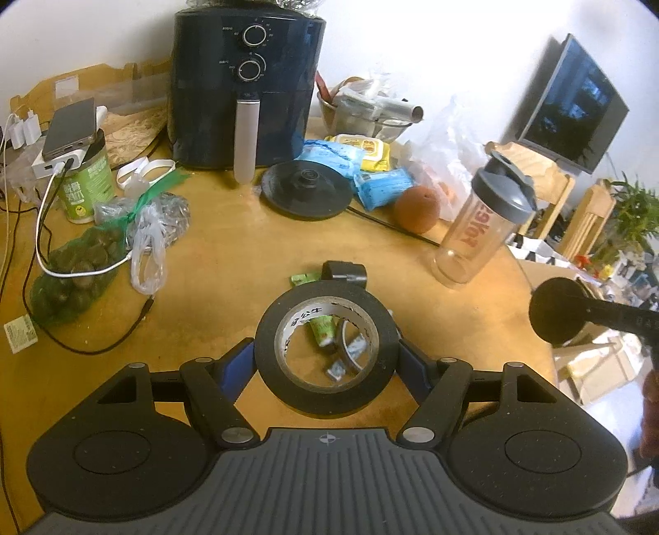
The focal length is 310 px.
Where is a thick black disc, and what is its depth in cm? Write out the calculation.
Location: (305, 190)
Edges: (261, 185), (352, 195)
Apparent size = sqrt((352 - 261)^2 + (195 - 185)^2) = 92 px
Actual size: about 14.8 cm
Distance from the camera = focal length * actual size / apparent size = 310 * 14.8 / 92 = 49.9 cm
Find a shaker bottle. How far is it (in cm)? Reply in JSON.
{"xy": [499, 203], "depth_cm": 31.0}
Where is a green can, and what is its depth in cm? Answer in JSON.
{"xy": [87, 184], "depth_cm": 31.8}
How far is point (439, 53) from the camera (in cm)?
71.5
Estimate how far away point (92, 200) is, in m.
0.338
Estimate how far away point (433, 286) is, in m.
0.430
